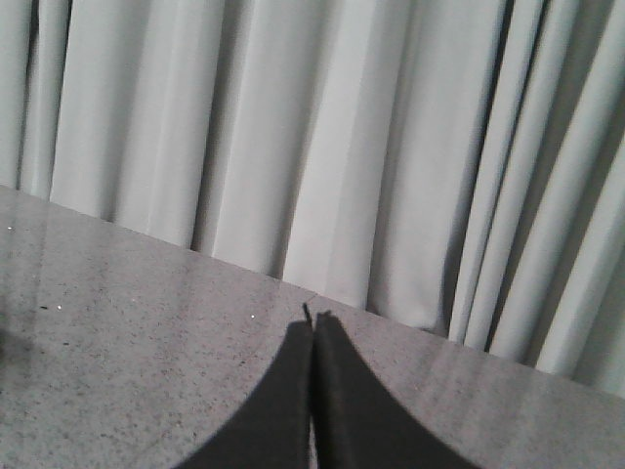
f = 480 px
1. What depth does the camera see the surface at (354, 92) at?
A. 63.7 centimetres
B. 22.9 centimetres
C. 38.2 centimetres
A. 63.7 centimetres
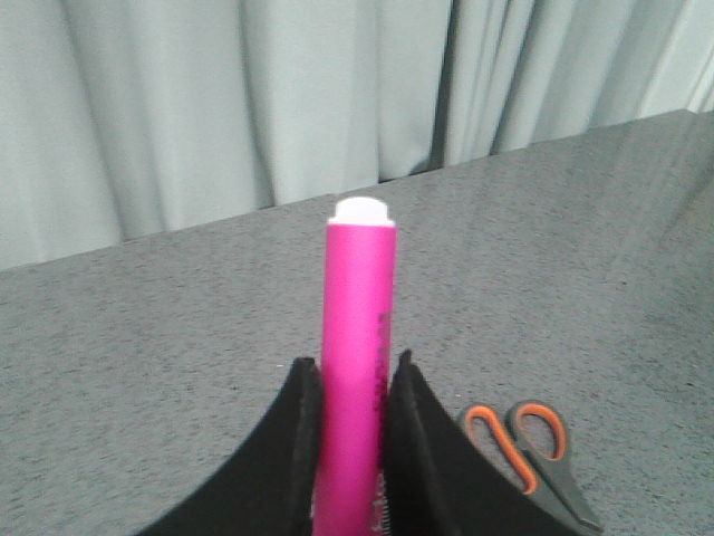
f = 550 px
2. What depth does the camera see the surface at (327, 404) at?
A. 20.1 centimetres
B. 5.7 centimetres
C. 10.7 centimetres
C. 10.7 centimetres
